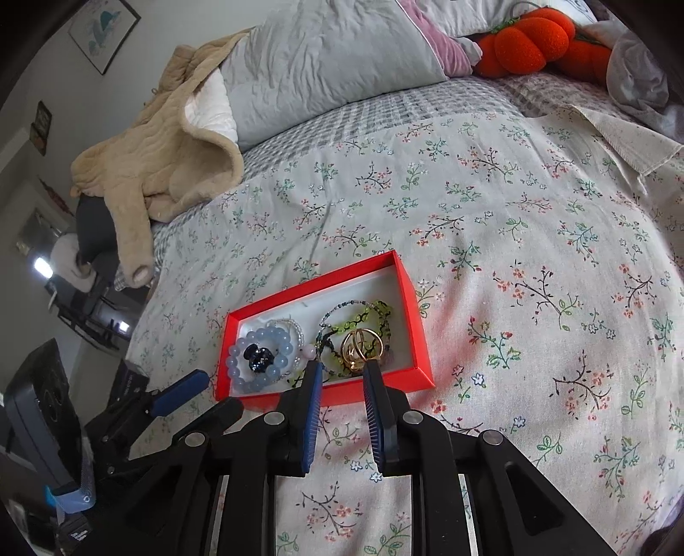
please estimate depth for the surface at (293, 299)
23.5 centimeters.
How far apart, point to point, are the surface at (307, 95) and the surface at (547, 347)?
69.2 centimeters.
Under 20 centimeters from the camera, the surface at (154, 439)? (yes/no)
No.
